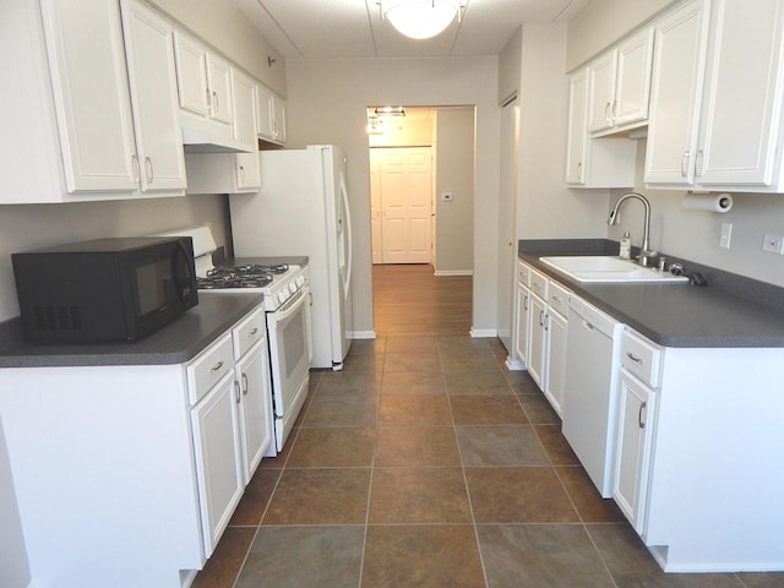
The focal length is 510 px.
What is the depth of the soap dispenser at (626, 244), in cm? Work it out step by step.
Edges: (626, 230), (624, 259)
Physical size: about 18.9 cm
Size in pixels = sqrt((626 - 624)^2 + (259 - 230)^2) = 29 px
Depth = focal length * physical size / size in pixels = 510 * 18.9 / 29 = 332.4 cm
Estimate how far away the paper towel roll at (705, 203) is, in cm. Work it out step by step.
Edges: (682, 203), (733, 203)
Physical size: about 23.4 cm
Size in pixels = 733 - 682 = 51 px
Depth = focal length * physical size / size in pixels = 510 * 23.4 / 51 = 234.0 cm
